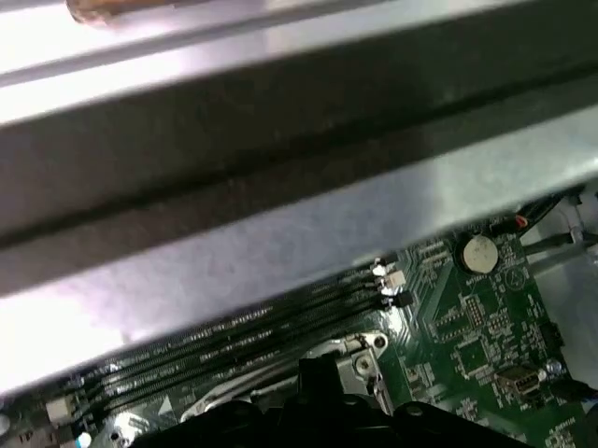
Query: How far from the camera would you say the surface at x=383, y=339 is?
A) 289 mm
B) 458 mm
C) 183 mm
Result: C
Query: How far from the camera would you say the blurred grey case wall @ x=279, y=233 is?
A) 59 mm
B) 15 mm
C) 30 mm
D) 8 mm
Result: C
Query: How far from the camera would you say the surface at x=553, y=213 is?
A) 148 mm
B) 353 mm
C) 546 mm
D) 229 mm
Result: D
Query: How far from the camera would you say the surface at x=538, y=57 is?
A) 35 mm
B) 68 mm
Result: A
Query: How far from the camera would you say the surface at x=42, y=322 is?
A) 56 mm
B) 119 mm
C) 26 mm
D) 255 mm
Result: C
Query: How far from the camera would you say the surface at x=409, y=119 is?
A) 32 mm
B) 48 mm
Result: A
Query: Which of the surface at x=558, y=226 and the surface at x=288, y=143 is the camera farther from?
A) the surface at x=558, y=226
B) the surface at x=288, y=143
Result: A
Query: Please estimate how far the blurred grey case wall @ x=279, y=233 lies from the surface at x=409, y=119.
Result: 15 mm.
